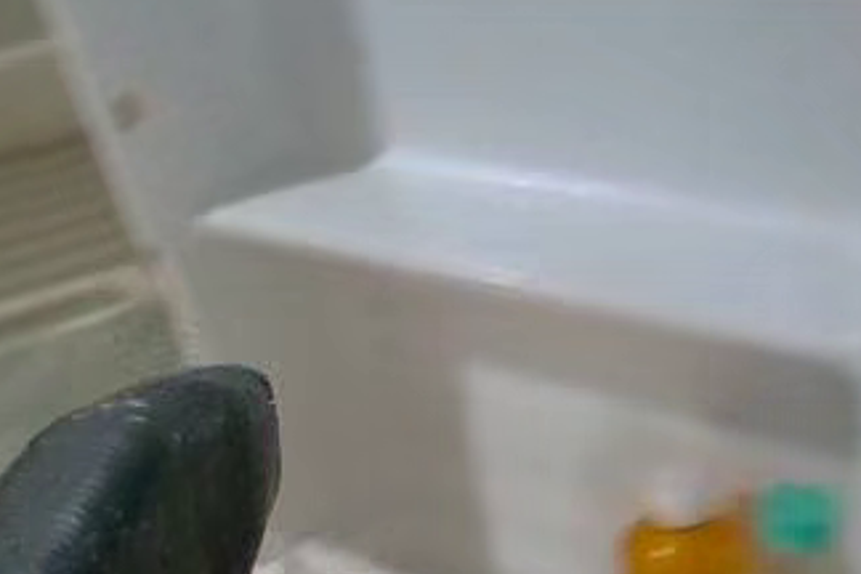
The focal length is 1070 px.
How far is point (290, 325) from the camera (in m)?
0.559
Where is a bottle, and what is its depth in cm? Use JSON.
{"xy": [689, 546], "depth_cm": 49.8}
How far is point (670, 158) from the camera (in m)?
0.420
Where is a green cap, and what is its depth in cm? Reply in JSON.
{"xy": [795, 514], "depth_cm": 45.6}
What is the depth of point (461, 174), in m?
0.482
